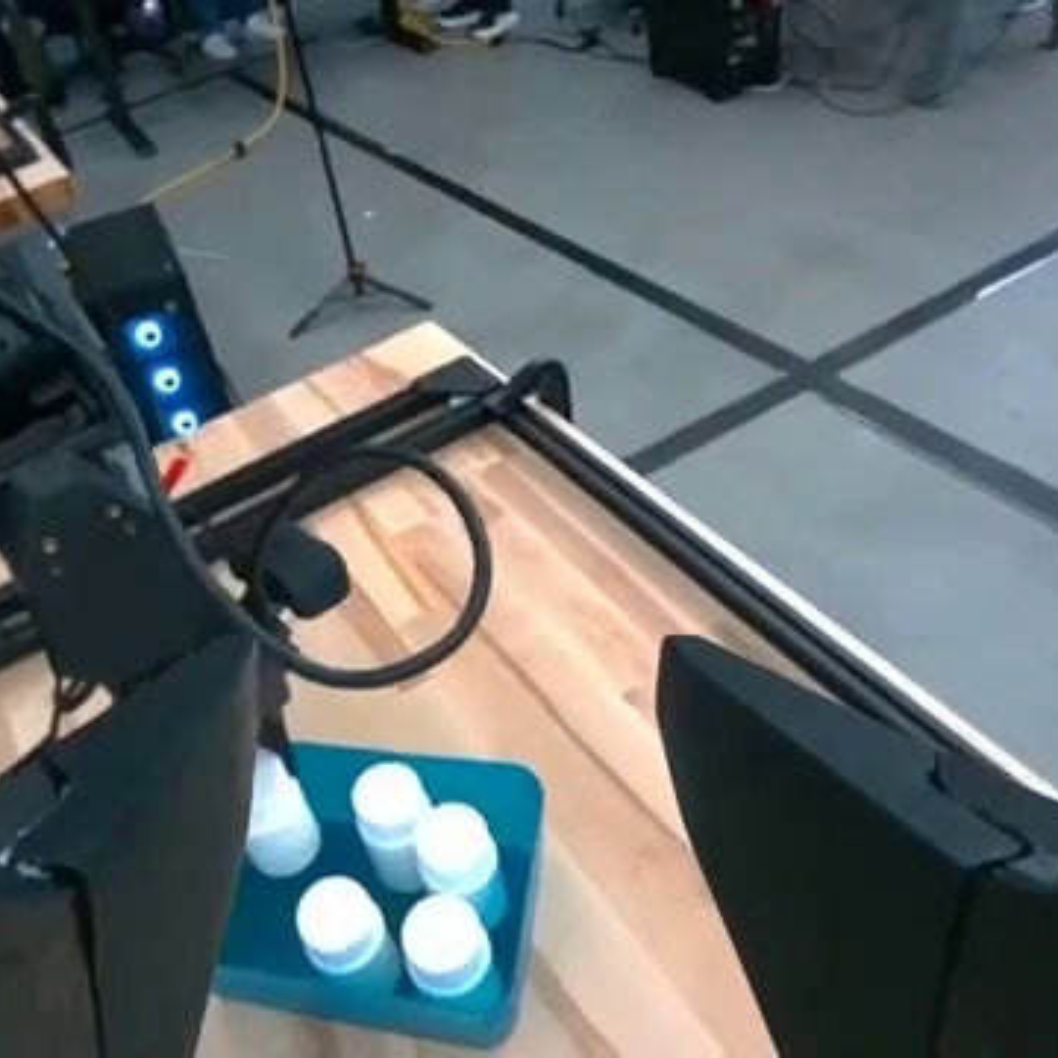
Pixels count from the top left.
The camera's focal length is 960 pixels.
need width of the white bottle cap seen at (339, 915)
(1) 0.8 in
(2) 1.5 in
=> (2) 1.5 in
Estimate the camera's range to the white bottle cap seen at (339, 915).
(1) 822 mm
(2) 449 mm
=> (2) 449 mm
